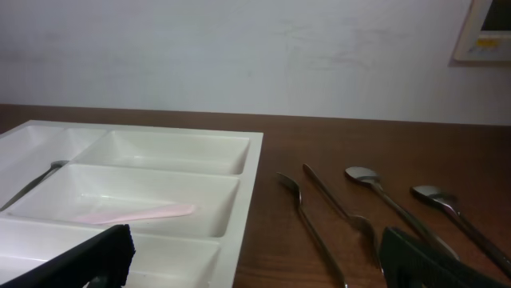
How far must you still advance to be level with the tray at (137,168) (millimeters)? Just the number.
229
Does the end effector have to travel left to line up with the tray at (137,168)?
Yes
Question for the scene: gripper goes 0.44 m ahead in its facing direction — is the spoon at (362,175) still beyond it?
No
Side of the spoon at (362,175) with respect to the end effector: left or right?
right
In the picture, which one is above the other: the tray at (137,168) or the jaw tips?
The tray at (137,168)
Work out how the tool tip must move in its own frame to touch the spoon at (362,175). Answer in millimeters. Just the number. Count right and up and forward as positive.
[170, -143, 276]
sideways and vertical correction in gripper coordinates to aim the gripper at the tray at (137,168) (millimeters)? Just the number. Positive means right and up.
[-157, -104]
